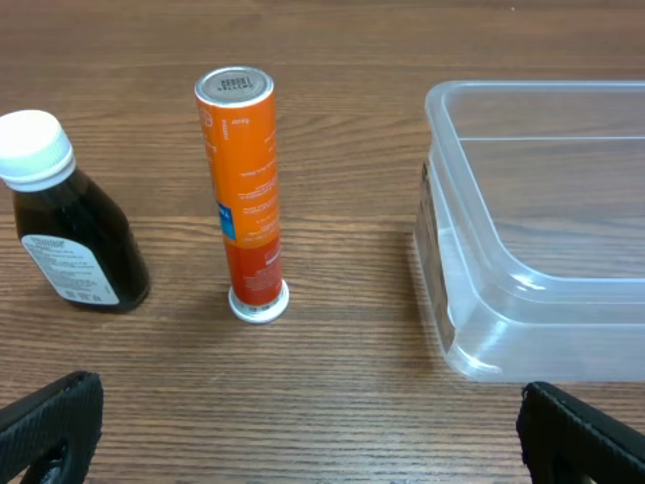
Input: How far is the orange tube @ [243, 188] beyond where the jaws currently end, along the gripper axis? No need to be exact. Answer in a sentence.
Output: The remaining forward travel before the fingers are even with the orange tube @ [243, 188] is 9 cm.
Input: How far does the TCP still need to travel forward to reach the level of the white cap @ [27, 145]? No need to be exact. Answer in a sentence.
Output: In the pointing direction, the distance still to close between the jaws and the white cap @ [27, 145] is 10 cm.
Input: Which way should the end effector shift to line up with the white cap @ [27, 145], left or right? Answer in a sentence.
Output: To grasp the white cap @ [27, 145], the jaws have to slide left.
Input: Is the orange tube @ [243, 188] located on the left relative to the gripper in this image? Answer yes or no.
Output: yes
